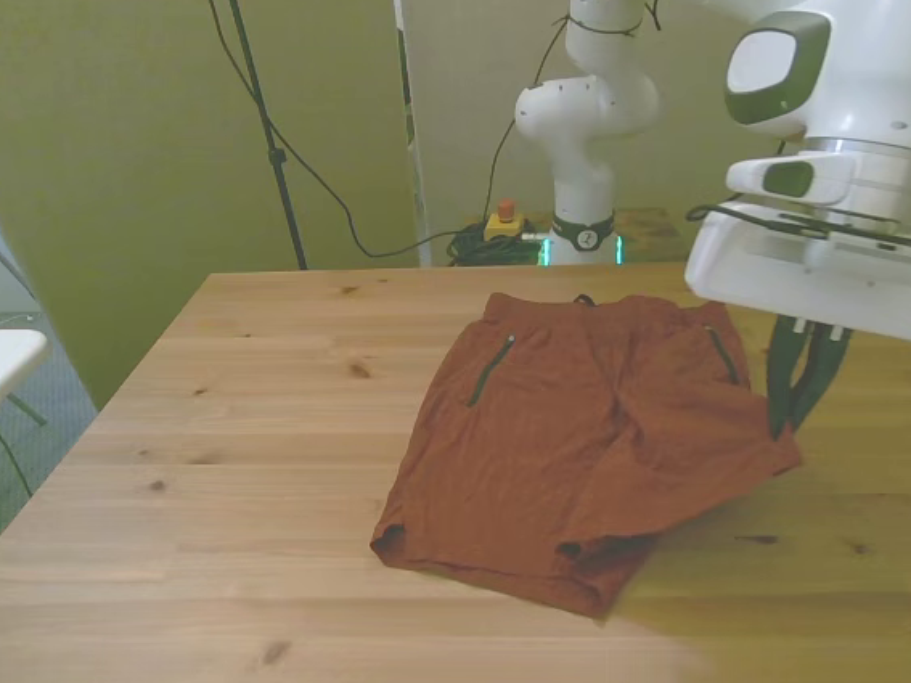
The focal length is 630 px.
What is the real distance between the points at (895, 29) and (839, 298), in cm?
17.5
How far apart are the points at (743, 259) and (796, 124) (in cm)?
12.0
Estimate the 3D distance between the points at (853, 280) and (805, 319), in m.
0.041
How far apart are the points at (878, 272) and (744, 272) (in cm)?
9.0
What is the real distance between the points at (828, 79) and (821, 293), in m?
0.147
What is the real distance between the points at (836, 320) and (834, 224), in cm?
6.9
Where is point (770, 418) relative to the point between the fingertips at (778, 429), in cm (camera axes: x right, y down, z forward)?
-0.9, -1.0, -0.7
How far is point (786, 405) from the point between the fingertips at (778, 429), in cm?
2.6
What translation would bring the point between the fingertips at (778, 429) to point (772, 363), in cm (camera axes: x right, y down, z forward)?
-0.7, -5.2, -0.5
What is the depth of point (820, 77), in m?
0.439
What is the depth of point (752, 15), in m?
0.626
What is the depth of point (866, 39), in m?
0.406
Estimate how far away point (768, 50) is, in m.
0.465
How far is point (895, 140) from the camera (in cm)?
40.1
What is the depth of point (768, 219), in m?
0.442
